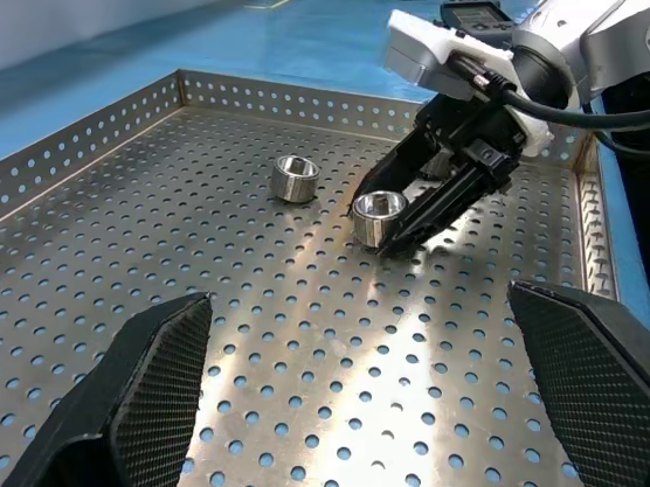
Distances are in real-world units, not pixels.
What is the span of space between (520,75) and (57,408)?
0.853 ft

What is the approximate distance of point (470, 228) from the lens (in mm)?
311

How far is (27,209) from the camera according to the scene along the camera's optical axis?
323mm

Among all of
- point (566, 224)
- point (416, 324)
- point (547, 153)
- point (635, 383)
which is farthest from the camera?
point (547, 153)

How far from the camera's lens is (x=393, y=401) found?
0.211m

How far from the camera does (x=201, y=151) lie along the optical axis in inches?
15.63

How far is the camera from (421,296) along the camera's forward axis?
26.2cm

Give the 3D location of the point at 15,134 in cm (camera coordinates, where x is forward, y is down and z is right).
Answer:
(43.5, -10.5, -29.8)

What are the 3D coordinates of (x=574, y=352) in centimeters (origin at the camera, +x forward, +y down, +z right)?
(8.1, 1.9, 4.3)

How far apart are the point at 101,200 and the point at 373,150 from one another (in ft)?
0.728

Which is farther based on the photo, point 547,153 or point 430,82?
point 547,153

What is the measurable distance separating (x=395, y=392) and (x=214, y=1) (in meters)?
0.907

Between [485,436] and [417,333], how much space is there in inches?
2.35

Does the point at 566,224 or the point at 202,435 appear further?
the point at 566,224

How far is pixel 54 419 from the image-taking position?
6.3 cm

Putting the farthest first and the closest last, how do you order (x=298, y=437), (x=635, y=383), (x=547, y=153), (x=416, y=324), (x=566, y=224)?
(x=547, y=153) > (x=566, y=224) > (x=416, y=324) > (x=298, y=437) > (x=635, y=383)

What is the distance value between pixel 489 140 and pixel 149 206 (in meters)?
0.231

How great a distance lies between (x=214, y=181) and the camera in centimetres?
35.8

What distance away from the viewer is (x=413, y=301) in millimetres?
259

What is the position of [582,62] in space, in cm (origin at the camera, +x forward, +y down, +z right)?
(25.0, -9.8, 14.0)

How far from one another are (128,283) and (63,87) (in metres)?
0.388

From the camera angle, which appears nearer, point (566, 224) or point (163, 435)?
point (163, 435)

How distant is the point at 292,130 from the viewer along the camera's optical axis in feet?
1.414
